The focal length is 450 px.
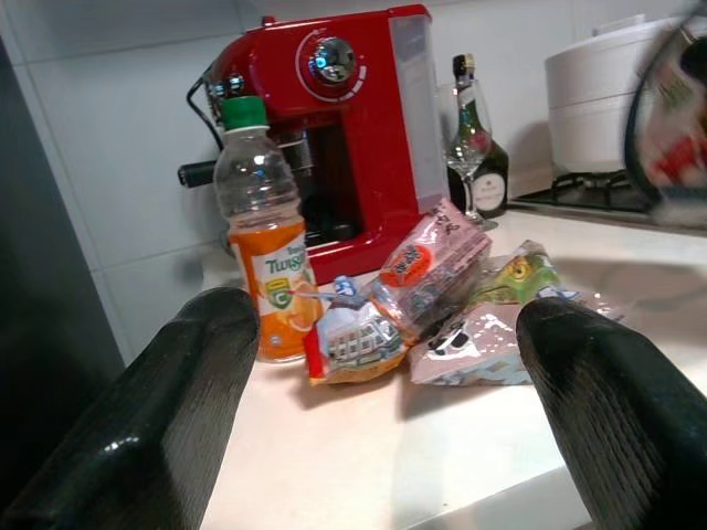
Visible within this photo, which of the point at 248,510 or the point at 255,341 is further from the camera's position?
the point at 248,510

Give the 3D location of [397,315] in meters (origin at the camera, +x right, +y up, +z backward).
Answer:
(0.022, -0.026, -0.250)

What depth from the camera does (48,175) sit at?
548 mm

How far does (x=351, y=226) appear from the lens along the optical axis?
52.1 centimetres

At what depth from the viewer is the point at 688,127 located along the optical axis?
247 millimetres

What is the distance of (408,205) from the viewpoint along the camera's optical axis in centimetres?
51.8

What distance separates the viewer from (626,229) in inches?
19.03

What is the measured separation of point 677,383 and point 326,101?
17.91 inches

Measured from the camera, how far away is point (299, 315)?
1.044 feet

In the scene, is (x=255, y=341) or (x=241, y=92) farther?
(x=241, y=92)

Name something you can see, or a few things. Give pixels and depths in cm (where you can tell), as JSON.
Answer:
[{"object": "orange juice bottle", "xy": [265, 276], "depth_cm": 30.8}, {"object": "red coffee machine", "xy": [355, 123], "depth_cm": 48.7}, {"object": "snack packet", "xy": [392, 294], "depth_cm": 25.2}, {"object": "wine glass", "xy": [470, 142]}]

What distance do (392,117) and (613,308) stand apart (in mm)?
328

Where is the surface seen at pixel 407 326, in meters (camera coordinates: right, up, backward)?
(0.028, -0.032, -0.250)

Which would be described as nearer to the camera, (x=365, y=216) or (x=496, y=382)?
(x=496, y=382)

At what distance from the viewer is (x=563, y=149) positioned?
2.110 feet

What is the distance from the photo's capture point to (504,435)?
0.675ft

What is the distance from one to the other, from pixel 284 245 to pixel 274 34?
258mm

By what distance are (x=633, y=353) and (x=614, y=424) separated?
0.036 feet
